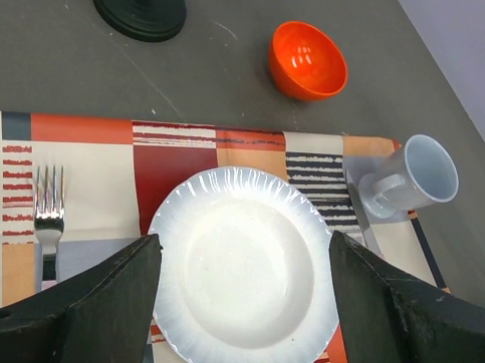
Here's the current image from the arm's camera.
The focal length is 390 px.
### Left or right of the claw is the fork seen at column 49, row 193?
Left!

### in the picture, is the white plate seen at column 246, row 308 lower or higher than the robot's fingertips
The white plate seen at column 246, row 308 is lower in the picture.

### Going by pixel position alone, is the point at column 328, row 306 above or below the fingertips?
In the image, the point at column 328, row 306 is below the fingertips.

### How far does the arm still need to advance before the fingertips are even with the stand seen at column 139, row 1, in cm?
Still 39.1cm.

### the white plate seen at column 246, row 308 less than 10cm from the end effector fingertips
No

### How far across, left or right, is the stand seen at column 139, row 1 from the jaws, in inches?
Roughly 5.0in left.

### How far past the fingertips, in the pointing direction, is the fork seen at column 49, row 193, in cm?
It's 14.5cm.

